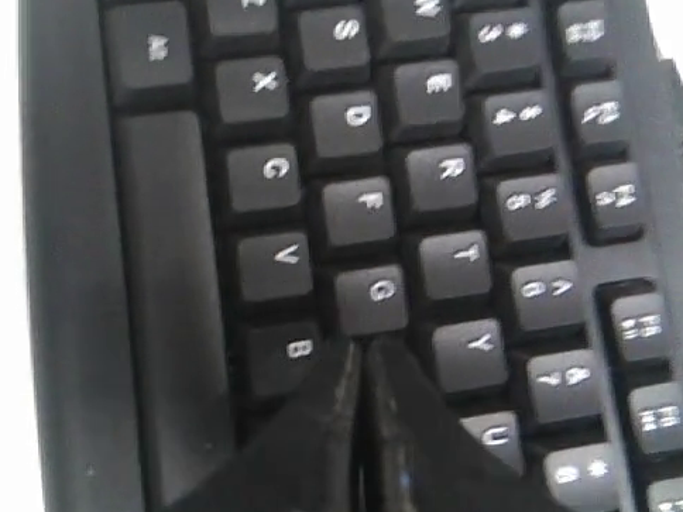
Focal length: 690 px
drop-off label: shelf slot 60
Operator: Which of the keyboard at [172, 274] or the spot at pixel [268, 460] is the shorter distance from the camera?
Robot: the spot at pixel [268, 460]
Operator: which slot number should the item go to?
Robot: Slot 60
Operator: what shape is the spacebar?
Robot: Long, narrow rectangle
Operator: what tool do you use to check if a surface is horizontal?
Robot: A spirit level
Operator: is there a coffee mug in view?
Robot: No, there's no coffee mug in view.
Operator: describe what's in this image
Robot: A close-up of a black computer keyboard turned sideways, with dark gripper fingers reaching in from the bottom edge.
